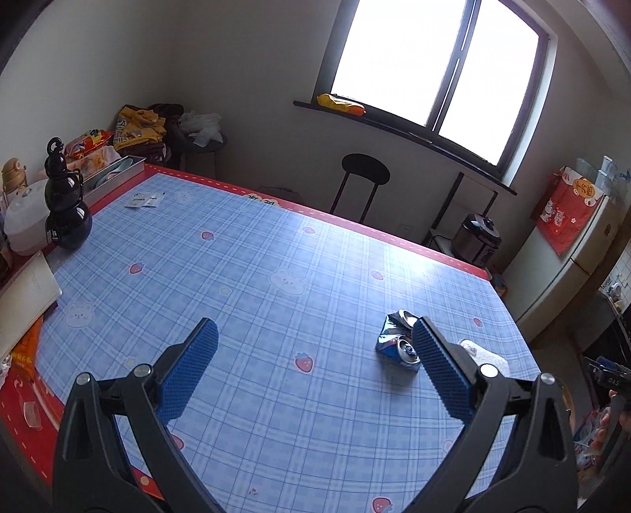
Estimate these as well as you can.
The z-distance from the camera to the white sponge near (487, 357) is 351 mm.
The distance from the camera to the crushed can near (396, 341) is 331 mm.
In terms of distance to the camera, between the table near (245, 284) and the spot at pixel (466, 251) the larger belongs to the spot at pixel (466, 251).
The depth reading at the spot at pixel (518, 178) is 1211 mm.
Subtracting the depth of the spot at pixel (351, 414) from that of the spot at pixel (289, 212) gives 334 mm.
